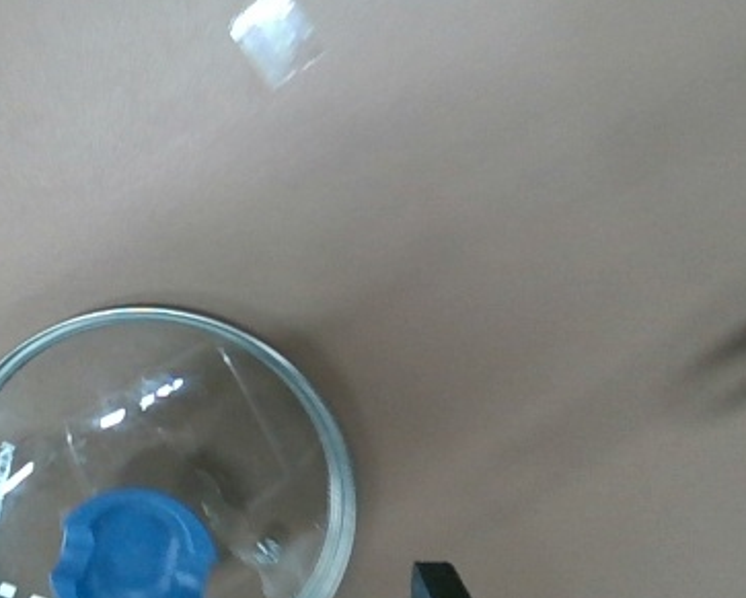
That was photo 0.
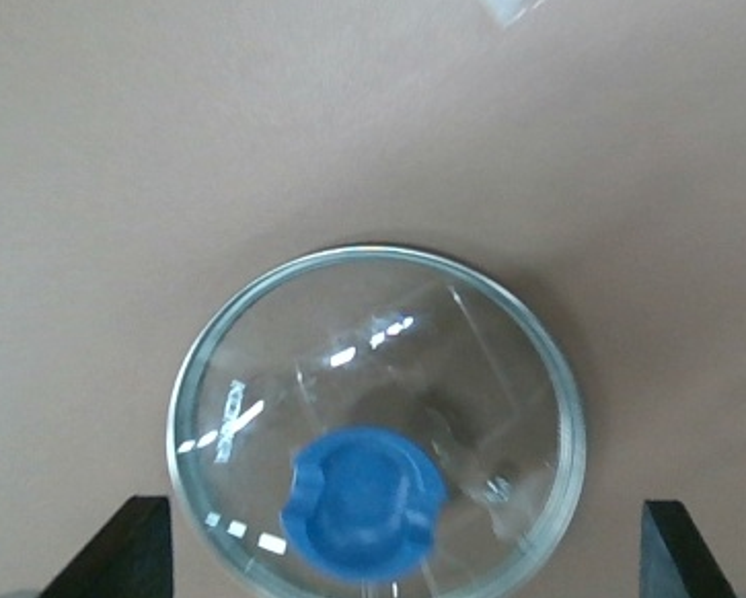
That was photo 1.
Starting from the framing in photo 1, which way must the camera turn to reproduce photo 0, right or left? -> right
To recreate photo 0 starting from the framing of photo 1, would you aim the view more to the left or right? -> right
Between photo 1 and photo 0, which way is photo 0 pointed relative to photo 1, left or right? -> right
